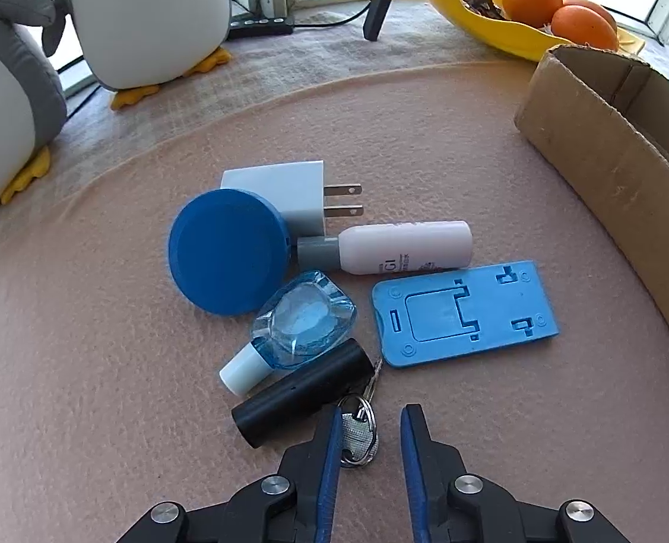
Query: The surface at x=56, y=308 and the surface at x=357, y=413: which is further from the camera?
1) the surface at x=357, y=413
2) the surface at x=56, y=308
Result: 2
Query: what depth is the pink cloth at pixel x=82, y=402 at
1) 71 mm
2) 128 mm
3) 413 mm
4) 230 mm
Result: 2
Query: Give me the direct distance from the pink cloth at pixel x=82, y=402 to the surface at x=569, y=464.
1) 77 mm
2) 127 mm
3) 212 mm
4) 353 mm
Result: 3
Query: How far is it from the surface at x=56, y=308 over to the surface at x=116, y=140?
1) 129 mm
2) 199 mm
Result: 1
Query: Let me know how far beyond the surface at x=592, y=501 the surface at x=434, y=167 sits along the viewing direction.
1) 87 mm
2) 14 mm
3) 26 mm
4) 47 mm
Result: 1
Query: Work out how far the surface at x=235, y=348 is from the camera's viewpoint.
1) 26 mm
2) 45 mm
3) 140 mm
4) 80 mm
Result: 3
